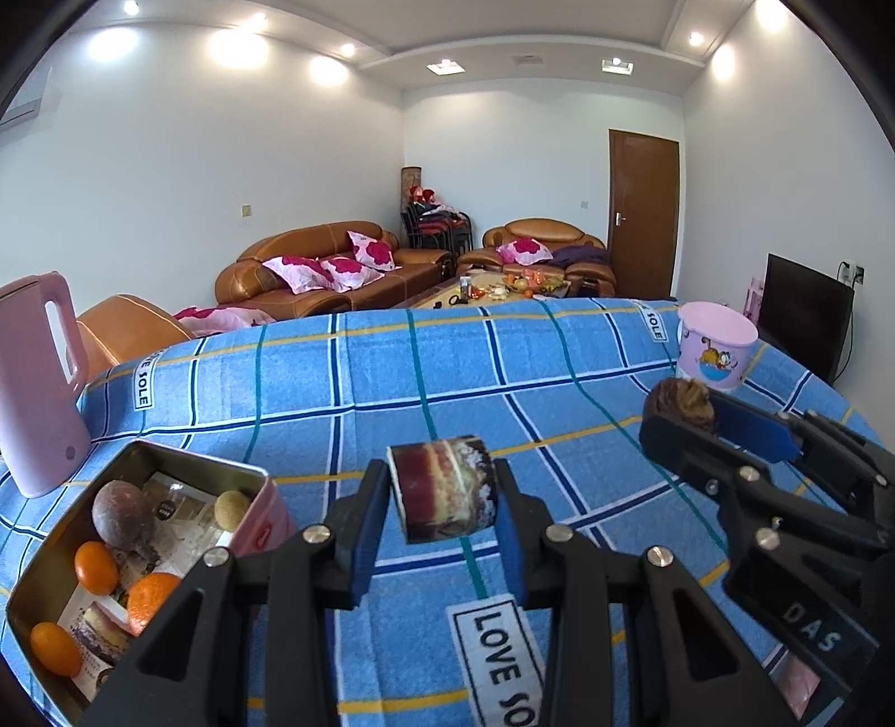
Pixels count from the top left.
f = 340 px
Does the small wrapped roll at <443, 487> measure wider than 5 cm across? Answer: nope
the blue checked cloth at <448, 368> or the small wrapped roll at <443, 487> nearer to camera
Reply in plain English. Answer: Of the blue checked cloth at <448, 368> and the small wrapped roll at <443, 487>, the lower depth value goes to the small wrapped roll.
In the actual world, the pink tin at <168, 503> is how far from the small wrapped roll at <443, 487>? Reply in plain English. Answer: As the crow flies, the pink tin at <168, 503> to the small wrapped roll at <443, 487> is 23.2 cm.
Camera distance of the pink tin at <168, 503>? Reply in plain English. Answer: The distance from the camera to the pink tin at <168, 503> comes out to 18.6 cm.
